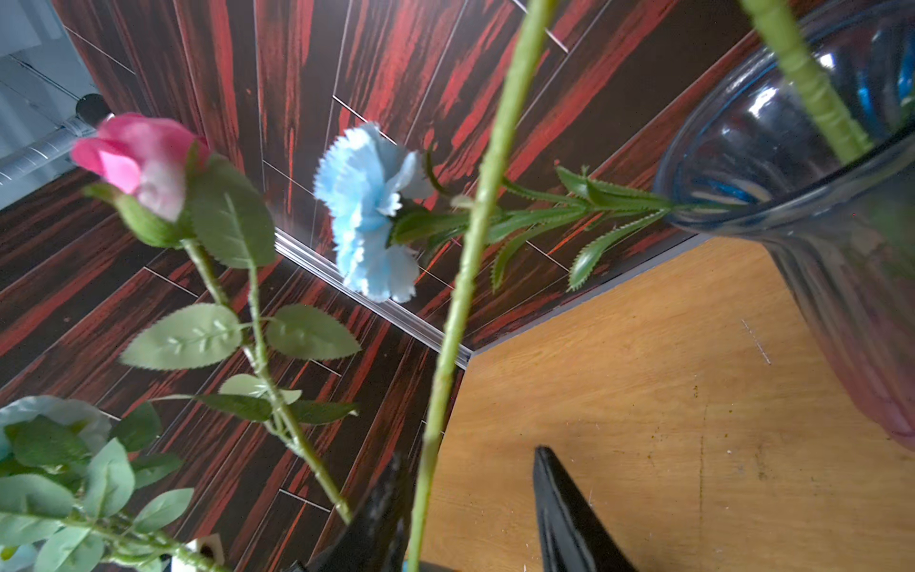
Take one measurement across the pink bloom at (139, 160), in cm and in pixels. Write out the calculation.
True span ≈ 3.6 cm
Edges: (121, 190), (166, 119)
Span in pixels = √((166 - 121)² + (190 - 119)²) = 84 px
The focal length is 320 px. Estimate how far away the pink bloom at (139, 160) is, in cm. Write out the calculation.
Distance from the camera = focal length · true span / span in pixels = 320 · 3.6 / 84 = 13.7 cm
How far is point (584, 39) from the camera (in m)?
0.32
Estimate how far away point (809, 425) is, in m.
0.23
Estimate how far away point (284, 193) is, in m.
0.67
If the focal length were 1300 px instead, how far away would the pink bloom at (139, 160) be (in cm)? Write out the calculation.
Distance from the camera = focal length · true span / span in pixels = 1300 · 3.6 / 84 = 55.7 cm
